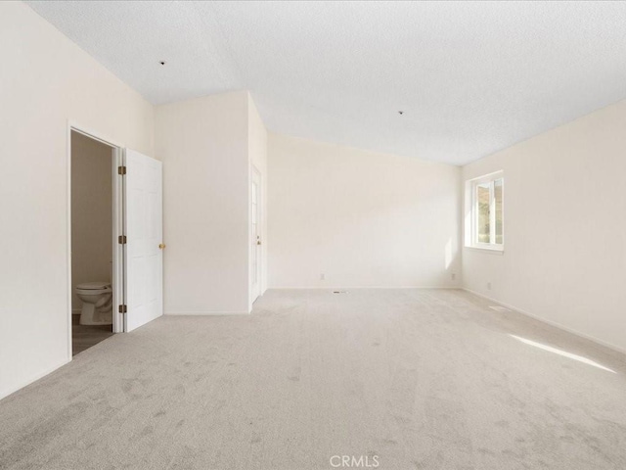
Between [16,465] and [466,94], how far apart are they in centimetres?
445

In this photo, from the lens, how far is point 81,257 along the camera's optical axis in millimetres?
5004

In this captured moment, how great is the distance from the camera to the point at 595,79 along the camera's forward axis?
3.08 meters

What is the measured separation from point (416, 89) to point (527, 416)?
124 inches

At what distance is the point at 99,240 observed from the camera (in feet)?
16.5

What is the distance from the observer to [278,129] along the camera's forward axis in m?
6.77

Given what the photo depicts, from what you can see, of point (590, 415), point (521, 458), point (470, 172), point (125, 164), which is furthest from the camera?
point (470, 172)

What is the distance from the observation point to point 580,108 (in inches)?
145

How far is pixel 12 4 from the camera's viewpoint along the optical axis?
99.1 inches

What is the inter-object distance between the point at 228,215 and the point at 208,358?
2.13 metres

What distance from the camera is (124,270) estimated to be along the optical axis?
402 cm

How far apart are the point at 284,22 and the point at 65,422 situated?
3181 mm

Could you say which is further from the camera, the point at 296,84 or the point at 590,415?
the point at 296,84

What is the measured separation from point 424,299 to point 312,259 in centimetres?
219

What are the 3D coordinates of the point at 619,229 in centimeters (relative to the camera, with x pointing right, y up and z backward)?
(287, 5, -344)

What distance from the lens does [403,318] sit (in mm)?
4648

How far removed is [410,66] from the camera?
3398 mm

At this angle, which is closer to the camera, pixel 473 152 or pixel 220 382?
pixel 220 382

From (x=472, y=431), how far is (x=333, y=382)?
98 cm

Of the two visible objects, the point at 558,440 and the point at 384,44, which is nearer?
the point at 558,440

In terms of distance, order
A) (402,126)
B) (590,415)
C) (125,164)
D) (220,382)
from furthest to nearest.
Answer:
(402,126) → (125,164) → (220,382) → (590,415)

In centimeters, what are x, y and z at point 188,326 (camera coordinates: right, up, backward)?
(-143, -105, -423)

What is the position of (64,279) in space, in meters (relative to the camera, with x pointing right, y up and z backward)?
(-2.05, -0.37, -3.03)
